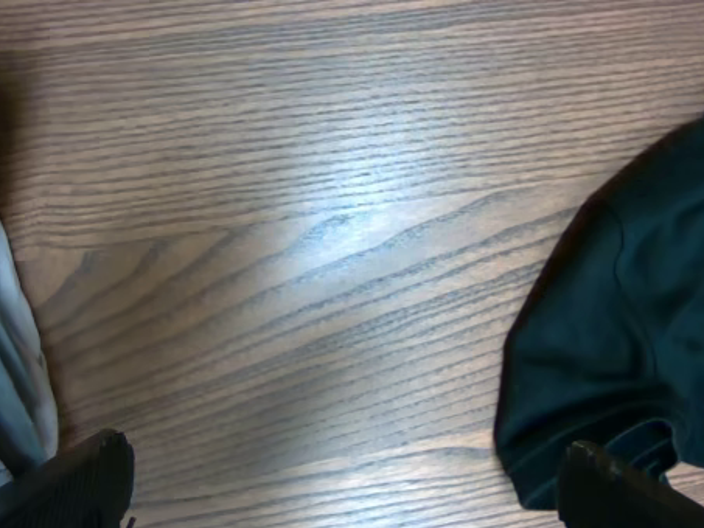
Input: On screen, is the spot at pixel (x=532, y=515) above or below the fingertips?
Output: Below.
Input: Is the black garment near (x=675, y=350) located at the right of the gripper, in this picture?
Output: Yes.
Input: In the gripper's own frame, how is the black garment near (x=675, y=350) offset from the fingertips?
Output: Right by 17.5 cm, down by 7.9 cm and forward by 15.4 cm.
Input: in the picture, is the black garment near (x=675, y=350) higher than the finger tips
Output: Yes.
